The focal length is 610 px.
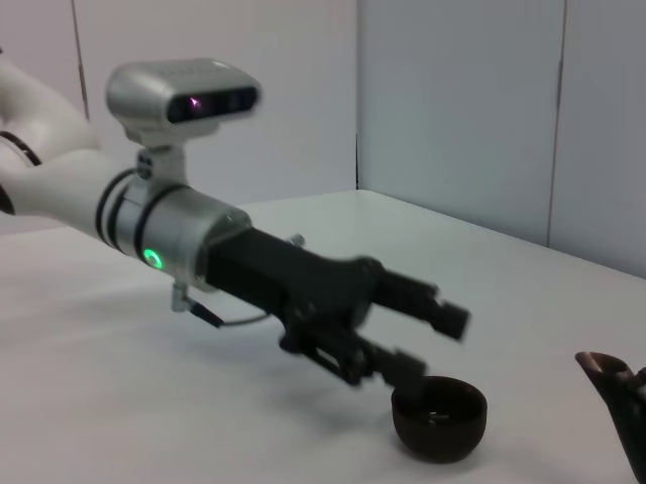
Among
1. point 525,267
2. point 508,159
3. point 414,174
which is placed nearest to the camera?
point 525,267

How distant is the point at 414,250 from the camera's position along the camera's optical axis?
0.689 m

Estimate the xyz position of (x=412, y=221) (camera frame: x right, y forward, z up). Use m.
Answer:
(0.111, 0.817, 0.030)

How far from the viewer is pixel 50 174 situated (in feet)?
1.316

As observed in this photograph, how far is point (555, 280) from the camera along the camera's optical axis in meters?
0.593

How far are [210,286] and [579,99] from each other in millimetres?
460

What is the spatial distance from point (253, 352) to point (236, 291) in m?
0.113

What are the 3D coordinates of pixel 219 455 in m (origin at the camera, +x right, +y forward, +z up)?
(-0.060, 0.337, -0.116)

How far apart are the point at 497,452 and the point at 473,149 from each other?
51.2 centimetres

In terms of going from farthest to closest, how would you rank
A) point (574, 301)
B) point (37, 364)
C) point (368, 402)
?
point (574, 301) > point (37, 364) > point (368, 402)

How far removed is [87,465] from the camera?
32.9 centimetres

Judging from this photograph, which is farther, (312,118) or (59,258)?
(312,118)

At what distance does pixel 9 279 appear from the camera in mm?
617

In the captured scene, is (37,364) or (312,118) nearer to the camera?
(37,364)

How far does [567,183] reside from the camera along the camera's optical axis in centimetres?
67.2

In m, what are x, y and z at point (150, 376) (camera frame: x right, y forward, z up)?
(-0.123, 0.422, -0.092)

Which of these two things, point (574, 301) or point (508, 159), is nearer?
point (574, 301)

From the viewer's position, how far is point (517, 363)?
0.434 meters

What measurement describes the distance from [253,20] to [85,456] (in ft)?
2.193

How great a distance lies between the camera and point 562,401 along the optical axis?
1.262ft

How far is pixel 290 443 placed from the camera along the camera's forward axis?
0.347m

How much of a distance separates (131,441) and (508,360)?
0.842 ft

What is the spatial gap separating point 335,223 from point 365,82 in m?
0.265
